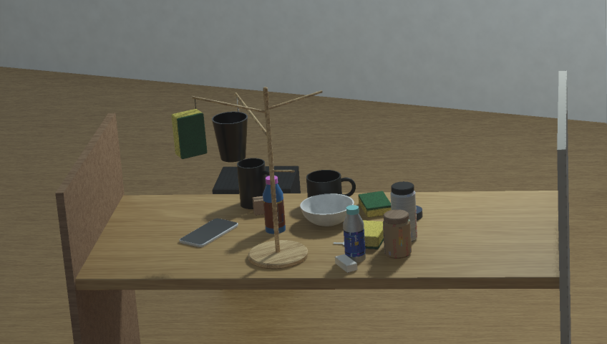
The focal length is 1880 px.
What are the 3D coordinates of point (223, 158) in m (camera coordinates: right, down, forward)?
(-0.195, -0.032, 4.596)

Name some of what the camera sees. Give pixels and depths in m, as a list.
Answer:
- mug [251, 180]: 4.860 m
- cup [231, 135]: 4.555 m

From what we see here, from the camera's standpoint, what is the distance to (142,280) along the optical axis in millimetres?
4530

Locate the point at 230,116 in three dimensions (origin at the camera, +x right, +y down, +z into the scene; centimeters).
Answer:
(-18.0, -13.6, 462.2)

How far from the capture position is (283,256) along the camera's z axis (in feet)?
14.960

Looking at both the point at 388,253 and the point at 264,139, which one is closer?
the point at 388,253

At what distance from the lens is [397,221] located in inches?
177.16

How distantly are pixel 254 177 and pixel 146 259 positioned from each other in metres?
0.396

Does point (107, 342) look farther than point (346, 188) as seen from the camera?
No

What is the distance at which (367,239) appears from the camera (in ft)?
15.074

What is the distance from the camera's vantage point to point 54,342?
20.580ft

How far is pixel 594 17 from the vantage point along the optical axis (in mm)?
7714

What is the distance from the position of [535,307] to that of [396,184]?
181.5 cm

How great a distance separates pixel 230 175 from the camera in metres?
6.564

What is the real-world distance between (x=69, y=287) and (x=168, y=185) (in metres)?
2.980

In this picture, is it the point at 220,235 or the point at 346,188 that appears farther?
the point at 346,188

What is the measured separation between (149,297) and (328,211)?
1867mm

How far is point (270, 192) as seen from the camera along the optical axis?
469.4 cm
